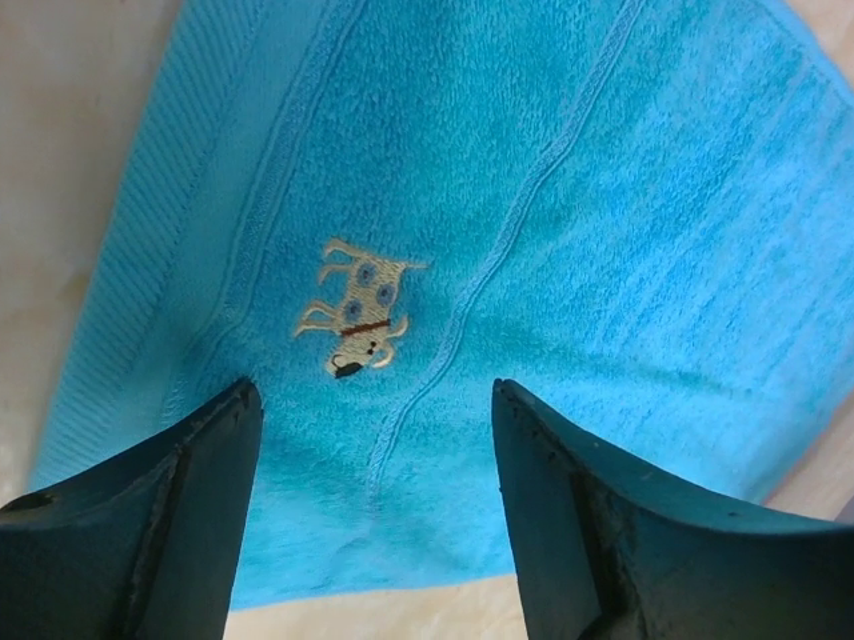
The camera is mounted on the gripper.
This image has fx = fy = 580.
How far away along the pointing direction is the small embroidered motif from the gripper fingertips?
Answer:
2.0 cm
Give me the range from the camera to the light cyan towel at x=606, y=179.
Answer:
17.7 cm
How far laterally do the gripper fingers have to travel to be aligned with the light cyan towel?
Answer:
7.2 cm to the right
